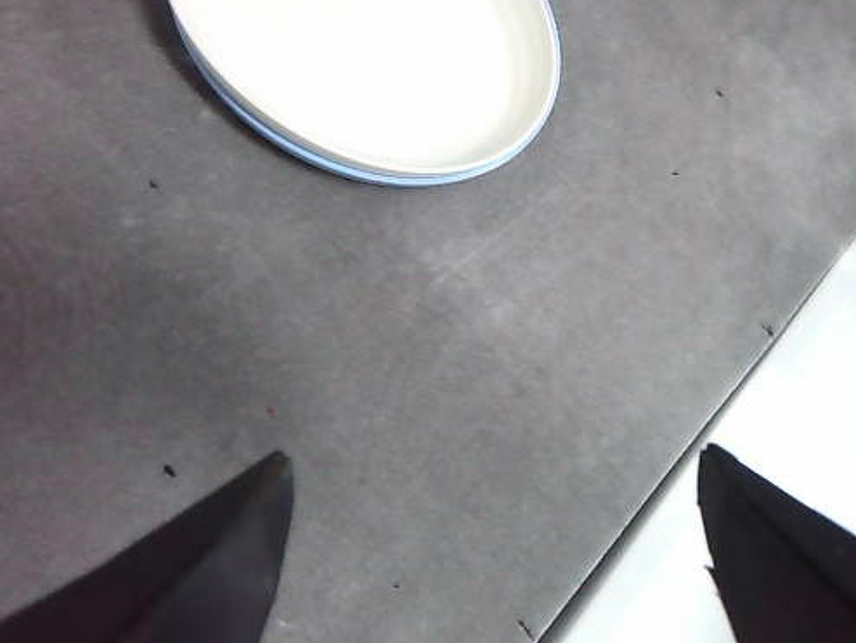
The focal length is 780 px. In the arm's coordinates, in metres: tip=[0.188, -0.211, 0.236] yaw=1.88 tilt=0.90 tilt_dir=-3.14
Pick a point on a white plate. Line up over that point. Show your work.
White plate: pixel (357, 14)
Where the gripper would land: (304, 607)
Offset right in the picture ≈ -0.006 m, after correcting for the viewing angle (in raw pixels, the point is right of the landing spot)
Offset up in the picture ≈ 0.287 m
Picture right, in the arm's axes = (cos(yaw), sin(yaw)) = (cos(1.88), sin(1.88)) = (-0.304, 0.953)
Picture up, in the arm's axes = (-sin(yaw), cos(yaw)) = (-0.953, -0.304)
Move = offset right × picture right + offset up × picture up = -0.006 × (-0.304, 0.953) + 0.287 × (-0.953, -0.304) = (-0.272, -0.093) m
Target = tip + move = (0.188, -0.211) + (-0.272, -0.093) = (-0.084, -0.304) m
Length of the move = √((-0.272)² + (-0.093)²) = 0.287 m
Already lined up (within 0.02 m)? 0.287 ≥ 0.02, so no
